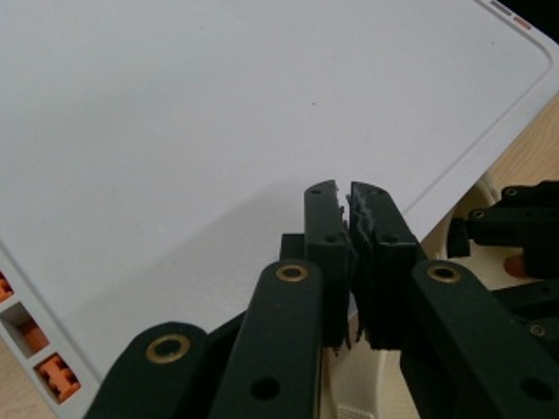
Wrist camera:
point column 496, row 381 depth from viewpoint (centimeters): 4.6
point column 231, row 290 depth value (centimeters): 10.0
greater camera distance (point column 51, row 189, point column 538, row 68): point column 538, row 68
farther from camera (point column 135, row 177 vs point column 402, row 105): point column 402, row 105
